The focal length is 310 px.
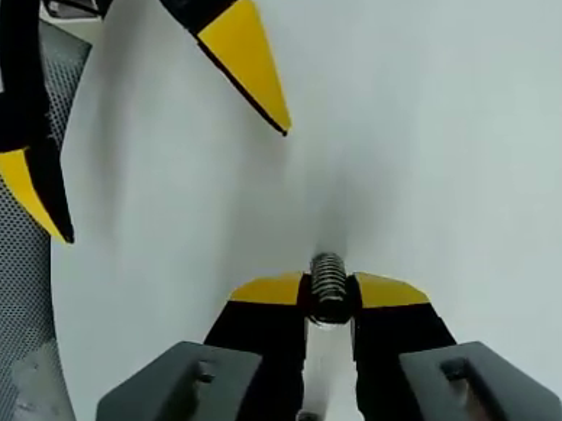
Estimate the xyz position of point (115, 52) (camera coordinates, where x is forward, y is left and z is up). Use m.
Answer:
(0.160, 0.112, 0.096)

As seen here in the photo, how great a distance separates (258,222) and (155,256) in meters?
0.06

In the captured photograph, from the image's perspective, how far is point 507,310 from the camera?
13.7 cm

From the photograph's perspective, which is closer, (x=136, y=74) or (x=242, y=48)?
(x=242, y=48)

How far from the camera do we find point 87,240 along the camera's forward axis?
16.0cm

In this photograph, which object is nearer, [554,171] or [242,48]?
[242,48]

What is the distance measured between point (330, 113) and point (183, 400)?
13.7cm

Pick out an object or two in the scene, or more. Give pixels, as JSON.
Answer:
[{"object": "spring", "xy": [329, 269]}]

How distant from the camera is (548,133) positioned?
13.3 centimetres

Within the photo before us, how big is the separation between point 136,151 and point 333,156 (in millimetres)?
108

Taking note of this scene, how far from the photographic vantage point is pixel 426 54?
0.463 ft

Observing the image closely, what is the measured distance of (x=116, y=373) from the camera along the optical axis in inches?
6.23

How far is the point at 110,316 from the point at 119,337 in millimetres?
14

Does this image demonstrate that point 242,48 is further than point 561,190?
No

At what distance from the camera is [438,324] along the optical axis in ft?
0.24

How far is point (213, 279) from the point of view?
152 millimetres

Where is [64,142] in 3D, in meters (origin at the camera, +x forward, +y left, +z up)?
(0.163, 0.145, 0.036)

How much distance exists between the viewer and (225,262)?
15.2 centimetres
